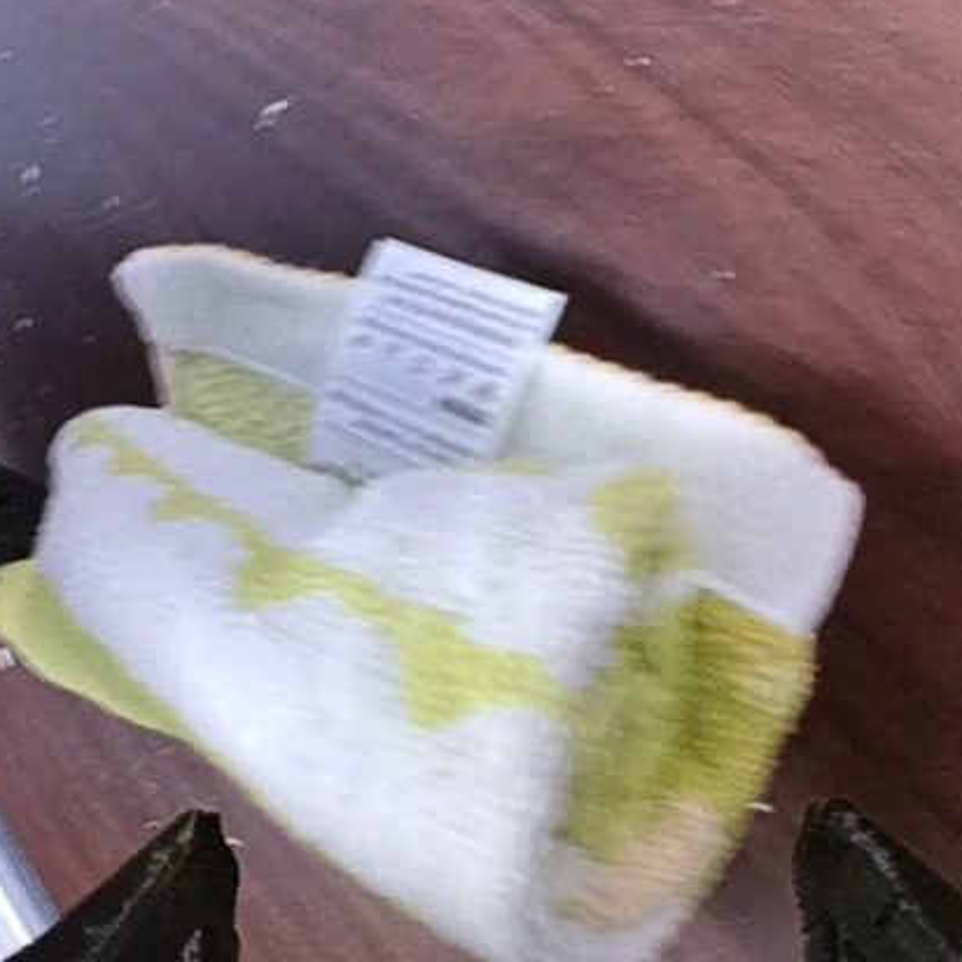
The gripper needs to line up with the towel at (510, 685); what side-to-side move does that take?
left 0.1 cm

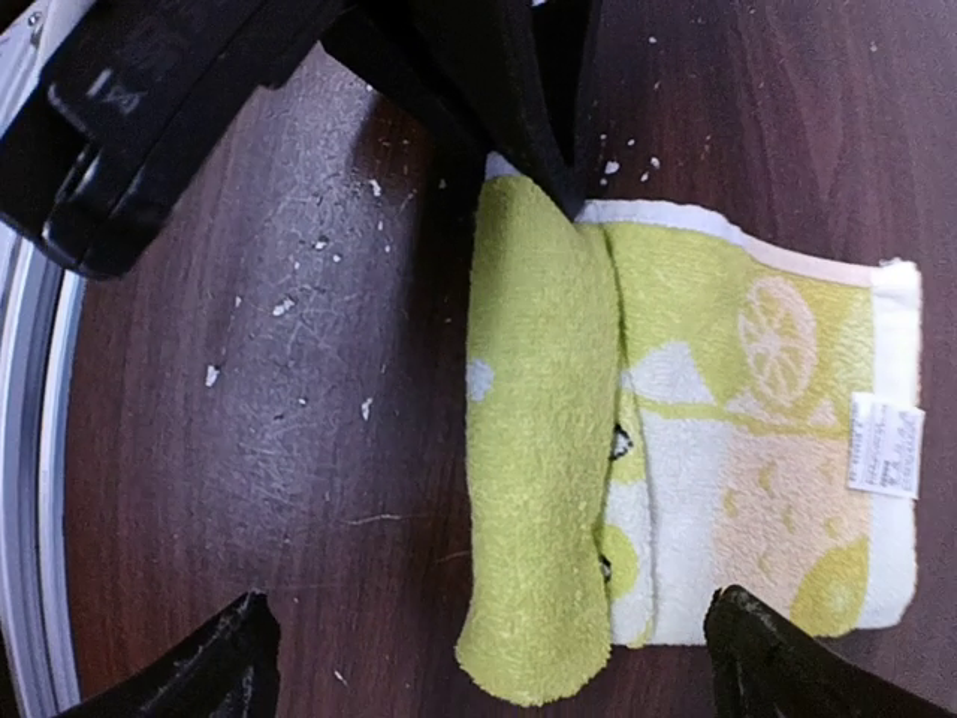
The gripper needs to line up with the care label at (885, 430); what side-to-side move does that take?
right 13.4 cm

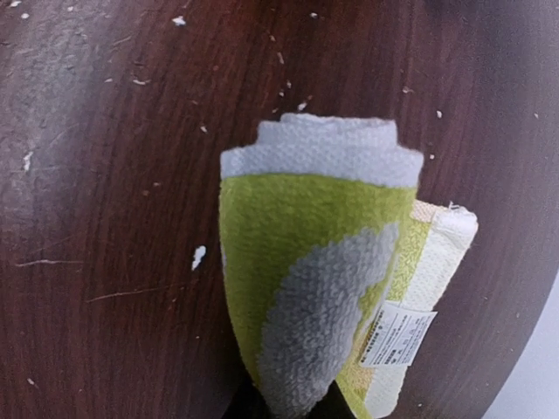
The gripper needs to line up with the towel at (317, 198); what side-to-side move does that take?
right 0.4 cm

